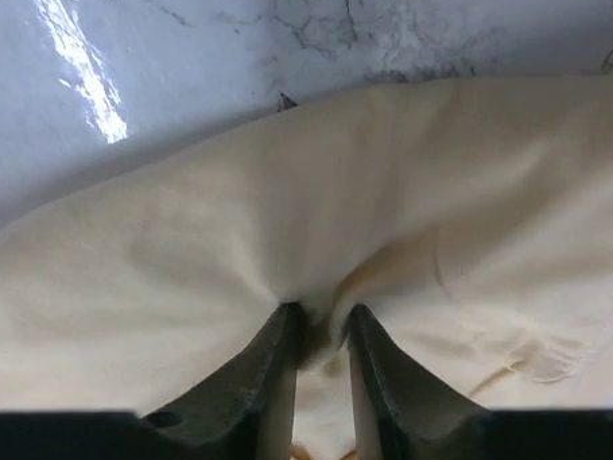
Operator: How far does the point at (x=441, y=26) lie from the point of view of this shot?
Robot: Roughly 0.103 m from the viewpoint.
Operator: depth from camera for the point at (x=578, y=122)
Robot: It's roughly 0.114 m from the lens.
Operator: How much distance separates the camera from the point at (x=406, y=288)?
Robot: It's about 0.139 m away.
